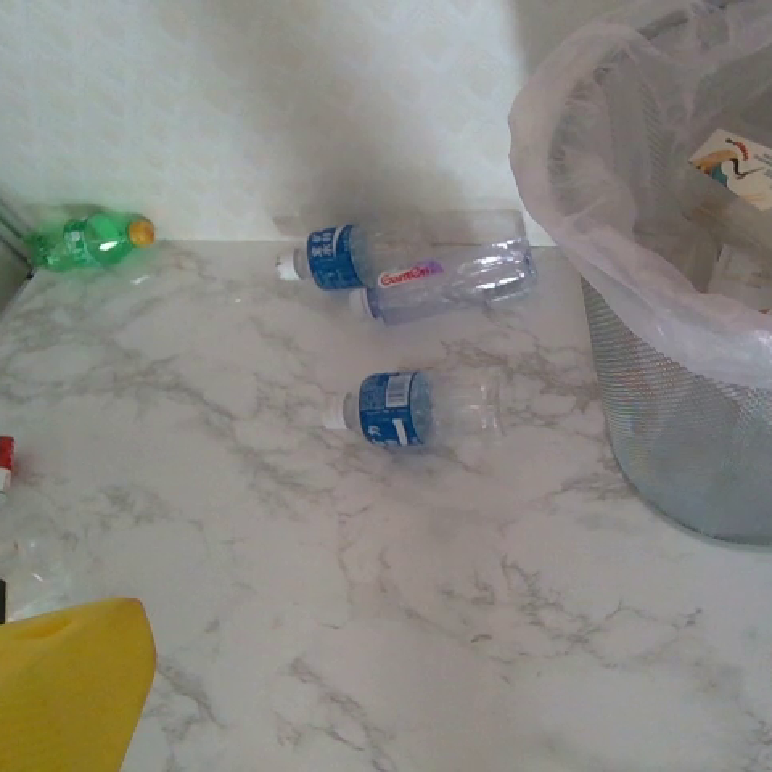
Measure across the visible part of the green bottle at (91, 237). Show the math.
Physical size ≈ 6.4 cm
Endpoints: (85, 214), (99, 267)
Size in the image = sqrt((99 - 85)^2 + (267 - 214)^2) = 55 px
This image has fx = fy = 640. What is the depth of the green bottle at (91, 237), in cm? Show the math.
Depth = focal length * physical size / size in the image = 640 * 6.4 / 55 = 74.5 cm
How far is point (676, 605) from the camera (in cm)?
45.2
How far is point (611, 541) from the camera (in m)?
0.486
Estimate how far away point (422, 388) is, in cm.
54.1
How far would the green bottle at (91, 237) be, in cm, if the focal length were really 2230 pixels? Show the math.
Depth = focal length * physical size / size in the image = 2230 * 6.4 / 55 = 259.5 cm
